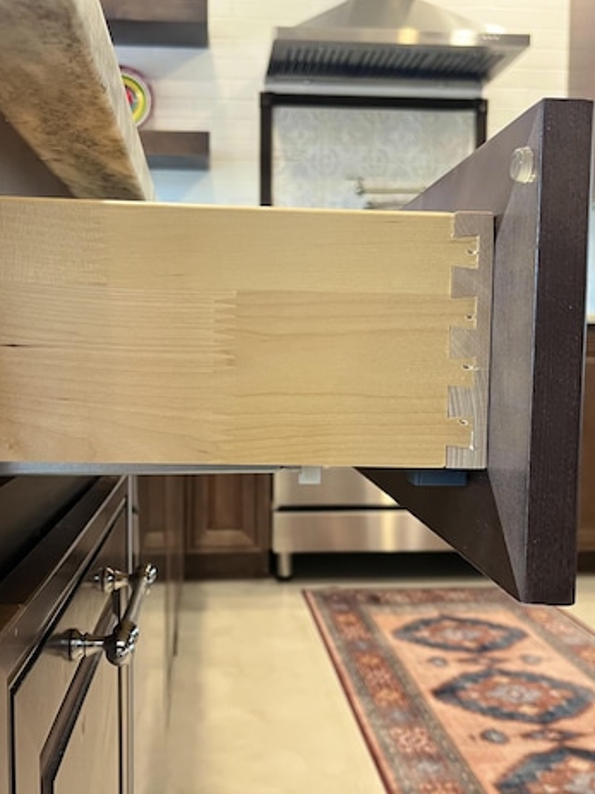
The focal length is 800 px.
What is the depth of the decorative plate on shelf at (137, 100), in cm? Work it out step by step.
Endpoints: (126, 66), (141, 127)
Actual span ≈ 22.5 cm
Apparent span = √((141 - 126)² + (127 - 66)²) = 63 px
Depth = focal length × actual span / apparent span = 800 × 22.5 / 63 = 285.7 cm
